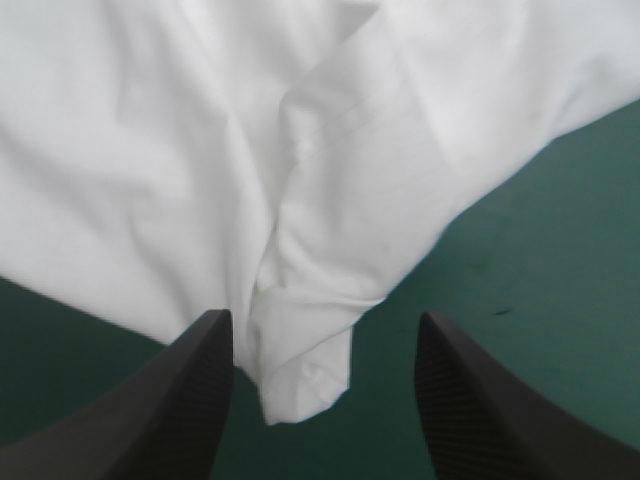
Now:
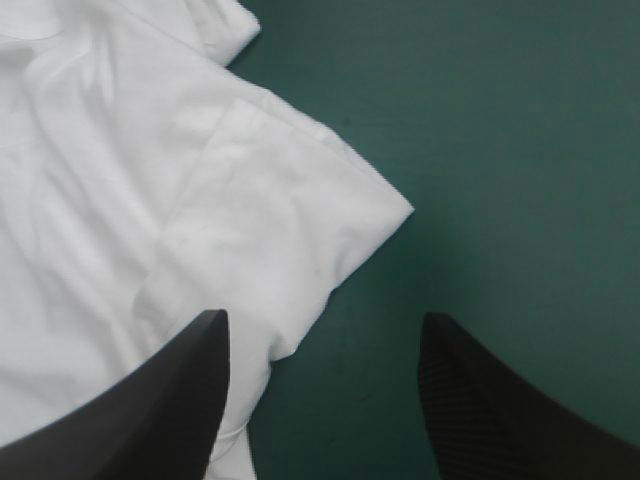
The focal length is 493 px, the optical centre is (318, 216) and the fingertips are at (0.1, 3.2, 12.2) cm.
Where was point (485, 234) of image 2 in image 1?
out of view
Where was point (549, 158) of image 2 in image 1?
out of view
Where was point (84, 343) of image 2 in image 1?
[167, 145]
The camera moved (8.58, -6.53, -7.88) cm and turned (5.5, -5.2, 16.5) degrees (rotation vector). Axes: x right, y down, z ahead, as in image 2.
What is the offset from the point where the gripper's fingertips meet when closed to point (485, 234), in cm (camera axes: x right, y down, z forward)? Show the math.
In image 1: out of view, so can't triangulate
Depth: about 26.8 cm
Right of the camera = (x - centre x) * depth / focal length = (485 - 318) * 26.8 / 493 = 9.1 cm
Down from the camera = (y - centre y) * depth / focal length = (234 - 216) * 26.8 / 493 = 1.0 cm
Offset = (right, down, depth) - fingertips = (9.1, 1.0, 26.8) - (0.1, 3.2, 12.2) = (9.0, -2.2, 14.6) cm
Between the fingers? no
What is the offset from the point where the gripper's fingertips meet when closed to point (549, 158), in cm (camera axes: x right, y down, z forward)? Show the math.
In image 1: out of view, so can't triangulate
Depth: about 26.3 cm
Right of the camera = (x - centre x) * depth / focal length = (549 - 318) * 26.3 / 493 = 12.3 cm
Down from the camera = (y - centre y) * depth / focal length = (158 - 216) * 26.3 / 493 = -3.1 cm
Offset = (right, down, depth) - fingertips = (12.3, -3.1, 26.3) - (0.1, 3.2, 12.2) = (12.2, -6.3, 14.1) cm
Between the fingers? no
